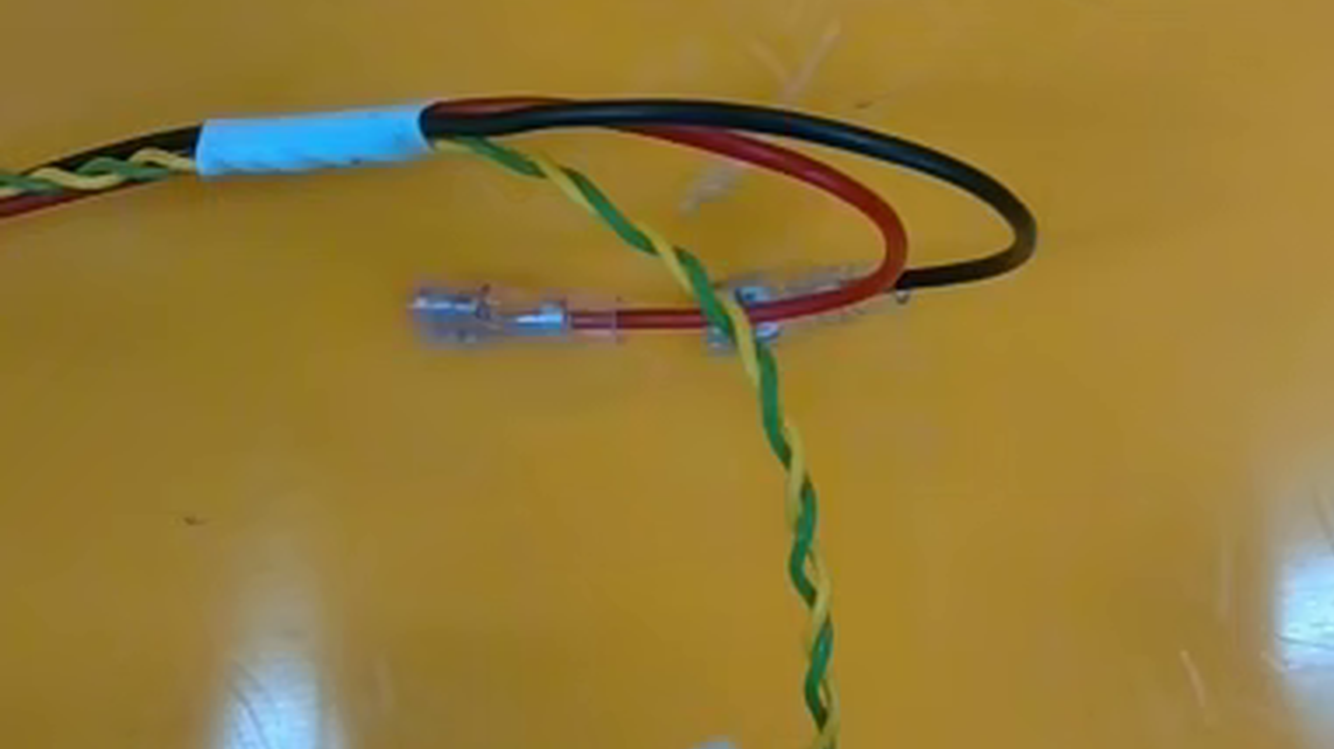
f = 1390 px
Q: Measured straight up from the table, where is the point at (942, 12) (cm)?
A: 0.0 cm
